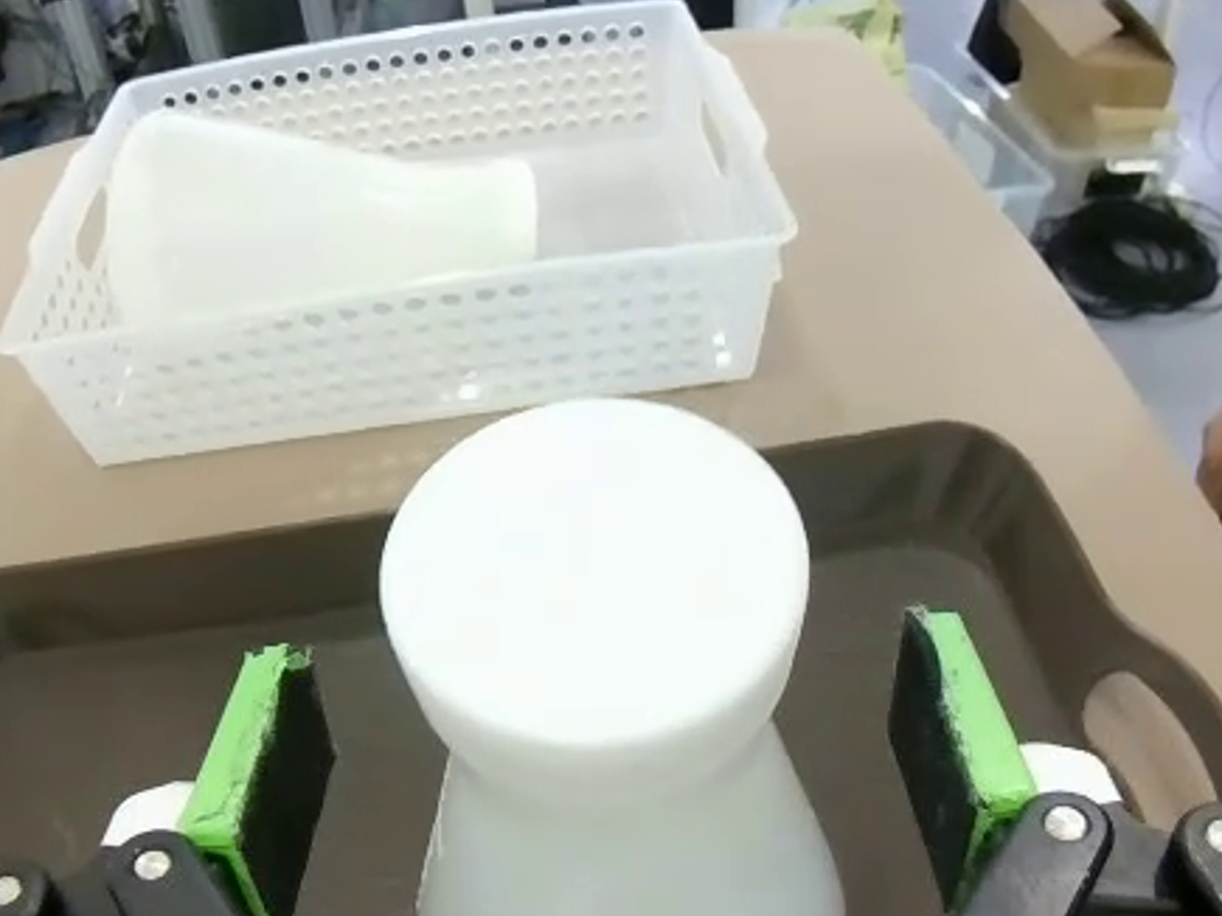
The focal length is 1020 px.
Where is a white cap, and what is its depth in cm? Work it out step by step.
Location: (599, 563)
Edges: (383, 597), (804, 597)
Size in pixels = 804 - 383 = 421 px
True size ~ 5.2 cm
Distance = focal length * true size / size in pixels = 1020 * 5.2 / 421 = 12.6 cm
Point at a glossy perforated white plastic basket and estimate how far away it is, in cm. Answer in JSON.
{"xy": [594, 99], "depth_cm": 49.6}
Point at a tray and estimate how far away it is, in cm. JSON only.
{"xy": [63, 689], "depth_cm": 30.7}
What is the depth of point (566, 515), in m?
0.128
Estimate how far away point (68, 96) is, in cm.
251.2
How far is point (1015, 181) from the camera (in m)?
1.754
